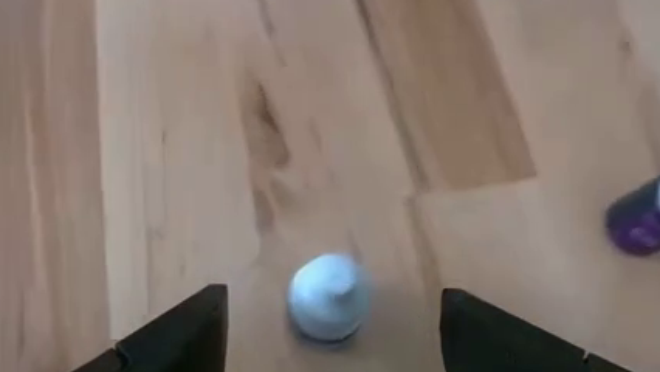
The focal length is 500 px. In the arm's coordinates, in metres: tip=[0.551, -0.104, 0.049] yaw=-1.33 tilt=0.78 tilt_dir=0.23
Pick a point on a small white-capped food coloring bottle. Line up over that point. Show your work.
Small white-capped food coloring bottle: pixel (327, 298)
Where the gripper would land: (344, 313)
Error right in the picture ~ -0.005 m
Error up in the picture ~ 0.001 m
Picture right, in the arm's axes = (cos(yaw), sin(yaw)) = (cos(-1.33), sin(-1.33)) = (0.238, -0.971)
Picture up, in the arm's axes = (-sin(yaw), cos(yaw)) = (0.971, 0.238)
Move = error right * picture right + error up * picture up = -0.005 * (0.238, -0.971) + 0.001 * (0.971, 0.238) = (0.000, 0.005) m
Target = tip + move = (0.551, -0.104) + (0.000, 0.005) = (0.551, -0.099) m
Length of the move = sqrt(0.000**2 + 0.005**2) = 0.005 m
Lined up already (within 0.02 m)? 0.005 < 0.02, so yes
